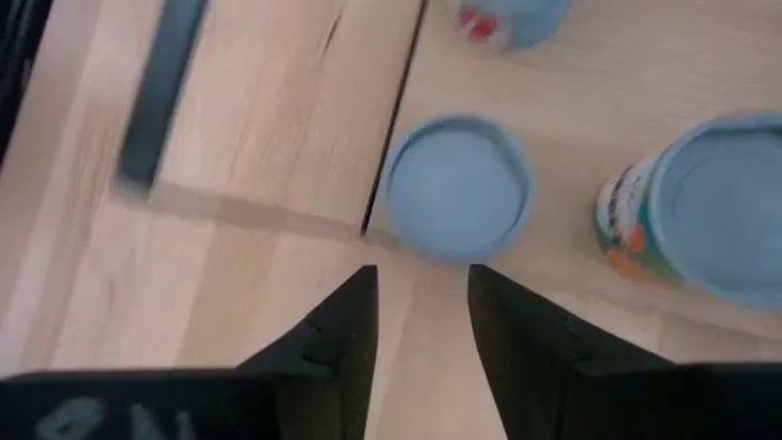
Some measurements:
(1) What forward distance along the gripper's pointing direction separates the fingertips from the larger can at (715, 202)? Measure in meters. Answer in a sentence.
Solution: The gripper's remaining advance to be level with the larger can at (715, 202) is 0.023 meters.
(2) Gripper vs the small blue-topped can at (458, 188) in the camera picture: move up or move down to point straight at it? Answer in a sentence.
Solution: To aim directly at the small blue-topped can at (458, 188), the end effector must shift, in its own camera frame, up.
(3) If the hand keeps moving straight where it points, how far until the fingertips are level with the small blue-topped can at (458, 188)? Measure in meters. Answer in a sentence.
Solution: The forward distance from the fingertips along the approach axis to the small blue-topped can at (458, 188) is 0.060 meters.
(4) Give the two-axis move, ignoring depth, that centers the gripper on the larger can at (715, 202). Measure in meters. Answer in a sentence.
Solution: Relative to where the gripper currently aims, the larger can at (715, 202) lies 0.094 meters to the right and 0.017 meters up.
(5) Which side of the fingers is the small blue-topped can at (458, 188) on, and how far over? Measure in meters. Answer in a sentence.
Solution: The left/right displacement of the small blue-topped can at (458, 188) relative to the tool tip is 0.018 meters to the right.
